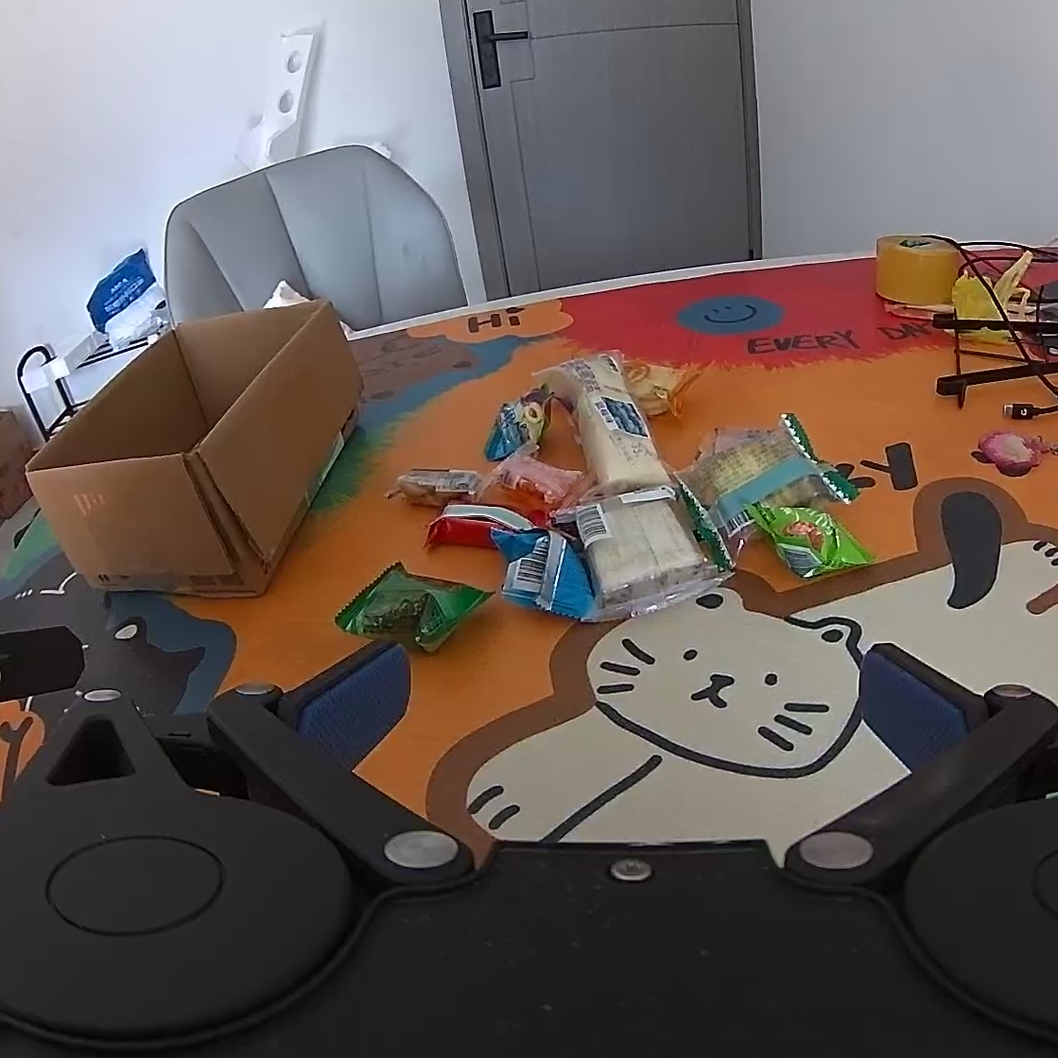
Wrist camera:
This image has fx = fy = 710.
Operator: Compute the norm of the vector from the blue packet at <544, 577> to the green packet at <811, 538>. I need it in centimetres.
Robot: ~12 centimetres.
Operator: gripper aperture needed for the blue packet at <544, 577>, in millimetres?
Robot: ~38 millimetres.
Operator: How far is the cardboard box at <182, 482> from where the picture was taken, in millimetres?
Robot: ~300 millimetres.
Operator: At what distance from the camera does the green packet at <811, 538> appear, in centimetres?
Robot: ~32 centimetres.
